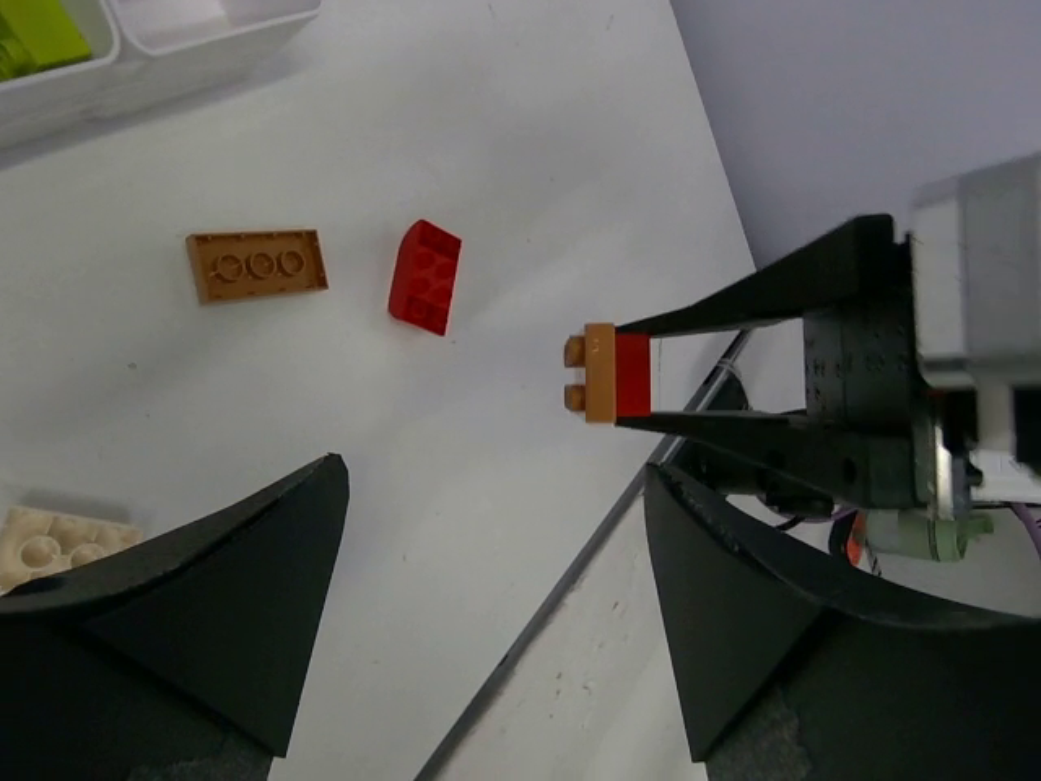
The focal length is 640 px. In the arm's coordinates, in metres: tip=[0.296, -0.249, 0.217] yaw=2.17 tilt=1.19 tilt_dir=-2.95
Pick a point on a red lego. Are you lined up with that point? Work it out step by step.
Red lego: pixel (428, 256)
Where the gripper would land, going straight down: (197, 470)
Offset right in the image ≈ 0.113 m
Offset up in the image ≈ 0.129 m
Image right, in the arm's axes = (cos(yaw), sin(yaw)) = (cos(2.17), sin(2.17)) = (-0.564, 0.826)
Image up, in the arm's axes = (-sin(yaw), cos(yaw)) = (-0.826, -0.564)
Move = offset right * image right + offset up * image up = 0.113 * (-0.564, 0.826) + 0.129 * (-0.826, -0.564) = (-0.170, 0.021) m
New position = tip + move = (0.296, -0.249) + (-0.170, 0.021) = (0.126, -0.228) m
Length of the move = sqrt((-0.170)^2 + 0.021^2) = 0.171 m
Lined up (within 0.02 m)? 0.171 >= 0.02, so no
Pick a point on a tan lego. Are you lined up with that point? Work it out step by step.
Tan lego: pixel (236, 267)
Where the gripper would land, going straight down: (197, 470)
Offset right in the image ≈ 0.008 m
Offset up in the image ≈ 0.099 m
Image right, in the arm's axes = (cos(yaw), sin(yaw)) = (cos(2.17), sin(2.17)) = (-0.564, 0.826)
Image up, in the arm's axes = (-sin(yaw), cos(yaw)) = (-0.826, -0.564)
Move = offset right * image right + offset up * image up = 0.008 * (-0.564, 0.826) + 0.099 * (-0.826, -0.564) = (-0.086, -0.049) m
New position = tip + move = (0.296, -0.249) + (-0.086, -0.049) = (0.210, -0.298) m
Length of the move = sqrt((-0.086)^2 + (-0.049)^2) = 0.099 m
Lined up (within 0.02 m)? 0.099 >= 0.02, so no
